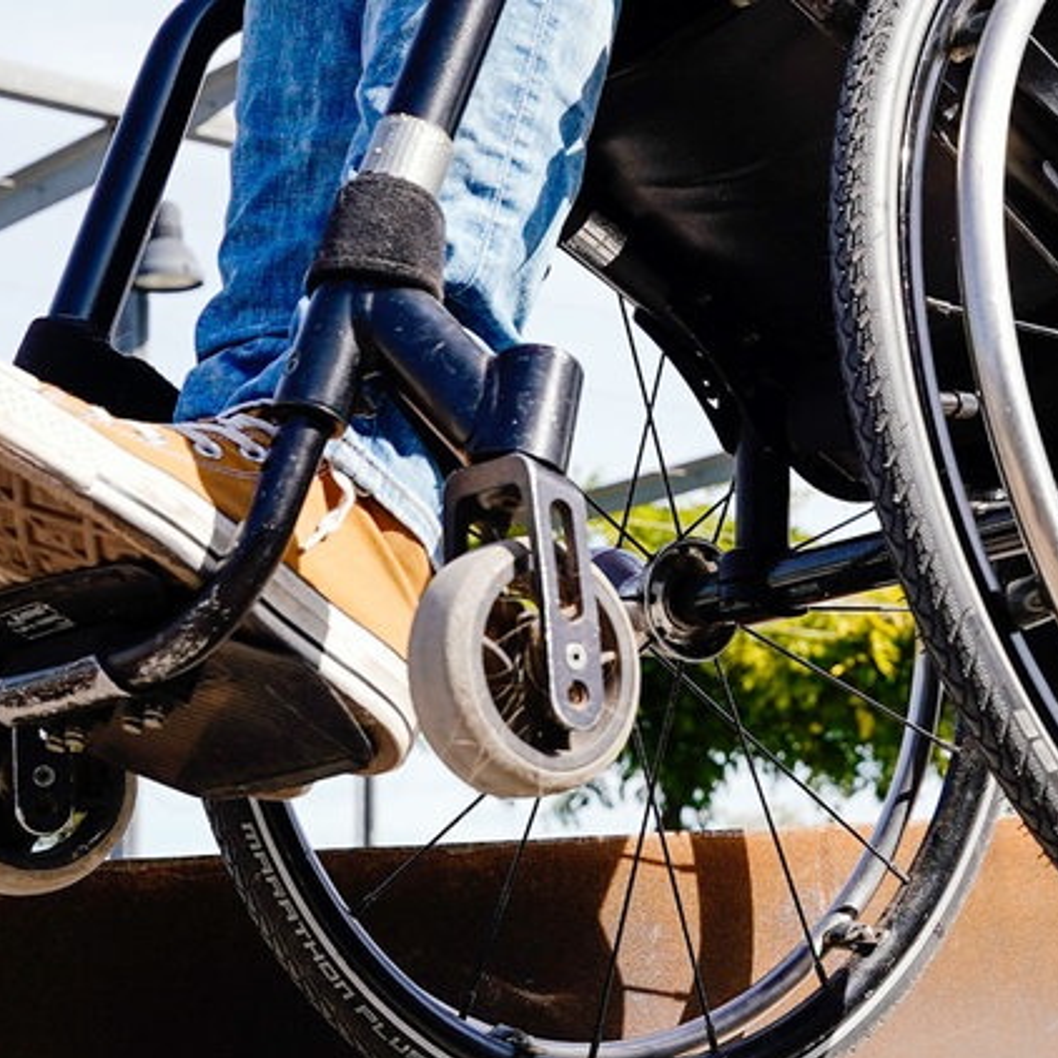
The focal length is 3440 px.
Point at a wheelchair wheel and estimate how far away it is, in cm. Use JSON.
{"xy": [653, 856], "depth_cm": 267.6}
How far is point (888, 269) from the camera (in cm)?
193.9
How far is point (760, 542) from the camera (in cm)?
251.9
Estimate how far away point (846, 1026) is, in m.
2.509
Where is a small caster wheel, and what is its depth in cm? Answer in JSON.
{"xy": [510, 678], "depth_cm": 183.1}
